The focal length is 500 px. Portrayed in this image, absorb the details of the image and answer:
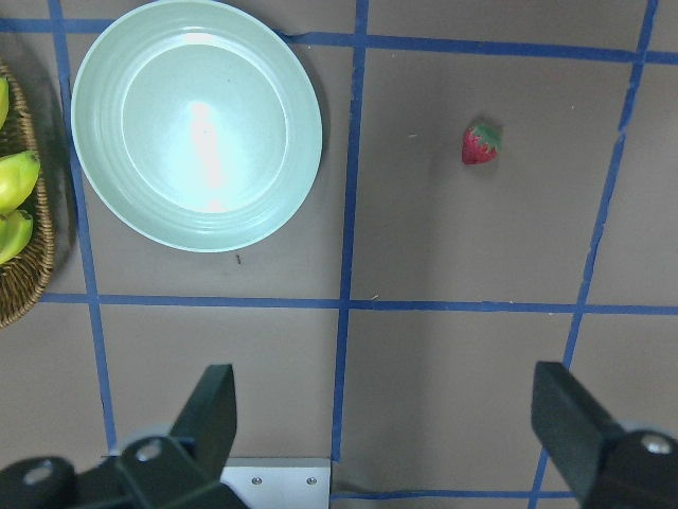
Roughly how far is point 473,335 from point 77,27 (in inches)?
17.37

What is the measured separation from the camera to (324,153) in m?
0.428

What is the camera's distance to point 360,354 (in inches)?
19.74

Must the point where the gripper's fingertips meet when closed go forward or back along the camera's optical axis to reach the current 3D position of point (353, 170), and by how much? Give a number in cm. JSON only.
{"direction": "forward", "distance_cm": 27.6}

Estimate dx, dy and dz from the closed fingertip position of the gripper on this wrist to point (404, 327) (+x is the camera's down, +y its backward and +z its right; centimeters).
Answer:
(3.5, -33.4, 4.5)

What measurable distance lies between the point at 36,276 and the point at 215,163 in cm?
18.0

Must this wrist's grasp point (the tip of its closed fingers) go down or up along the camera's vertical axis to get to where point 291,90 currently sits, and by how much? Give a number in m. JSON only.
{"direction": "up", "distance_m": 0.169}

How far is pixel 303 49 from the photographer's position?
1.310 feet

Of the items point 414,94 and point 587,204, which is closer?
point 414,94

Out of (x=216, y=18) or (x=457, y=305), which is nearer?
(x=216, y=18)

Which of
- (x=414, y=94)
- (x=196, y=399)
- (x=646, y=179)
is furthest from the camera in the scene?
(x=646, y=179)

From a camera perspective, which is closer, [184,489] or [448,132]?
[184,489]

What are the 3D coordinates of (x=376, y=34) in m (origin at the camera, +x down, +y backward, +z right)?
(-0.176, -0.398, 0.024)

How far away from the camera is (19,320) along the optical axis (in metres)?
0.469

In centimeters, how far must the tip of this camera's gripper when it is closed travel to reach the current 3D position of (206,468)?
6.5

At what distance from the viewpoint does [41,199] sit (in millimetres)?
393

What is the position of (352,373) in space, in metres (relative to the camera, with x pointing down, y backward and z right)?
(0.124, -0.509, 0.005)

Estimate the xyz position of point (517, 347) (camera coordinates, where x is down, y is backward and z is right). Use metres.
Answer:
(0.097, -0.509, 0.175)

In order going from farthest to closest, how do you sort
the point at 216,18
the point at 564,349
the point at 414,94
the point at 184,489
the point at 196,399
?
the point at 564,349, the point at 414,94, the point at 216,18, the point at 196,399, the point at 184,489

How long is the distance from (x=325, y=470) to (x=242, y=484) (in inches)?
3.64

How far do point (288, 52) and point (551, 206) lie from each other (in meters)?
0.270

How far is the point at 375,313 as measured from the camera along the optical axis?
486mm

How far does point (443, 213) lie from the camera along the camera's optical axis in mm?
454

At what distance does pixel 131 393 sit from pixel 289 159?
0.293 metres

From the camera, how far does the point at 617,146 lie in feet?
1.449

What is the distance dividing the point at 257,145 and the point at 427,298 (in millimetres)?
214

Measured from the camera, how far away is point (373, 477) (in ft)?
1.835
